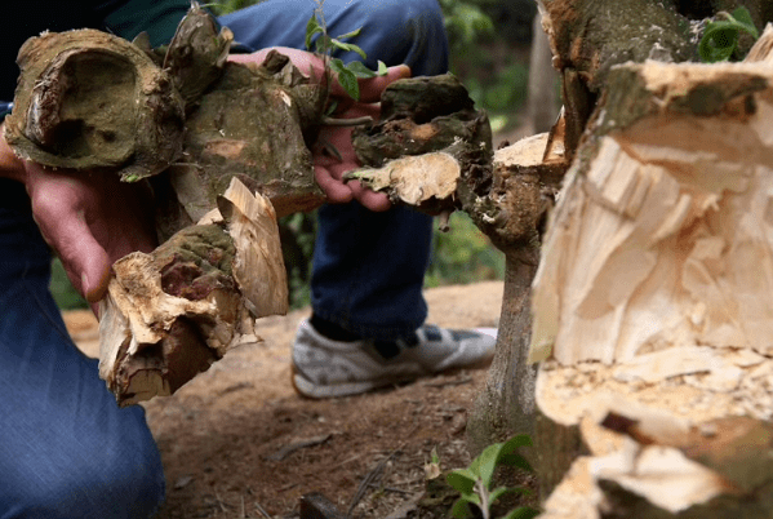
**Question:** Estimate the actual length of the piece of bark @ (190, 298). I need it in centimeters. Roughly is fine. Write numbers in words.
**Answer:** twenty centimetres

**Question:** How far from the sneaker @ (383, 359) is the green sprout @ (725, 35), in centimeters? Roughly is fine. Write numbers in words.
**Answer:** sixty-six centimetres

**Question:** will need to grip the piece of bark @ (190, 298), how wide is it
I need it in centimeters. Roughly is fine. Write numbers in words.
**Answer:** eleven centimetres

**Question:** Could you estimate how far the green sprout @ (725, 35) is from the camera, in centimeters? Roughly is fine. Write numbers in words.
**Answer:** ninety-six centimetres

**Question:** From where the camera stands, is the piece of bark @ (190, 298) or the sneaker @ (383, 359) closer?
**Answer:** the piece of bark

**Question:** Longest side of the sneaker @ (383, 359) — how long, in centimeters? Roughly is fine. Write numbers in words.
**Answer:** twenty-six centimetres

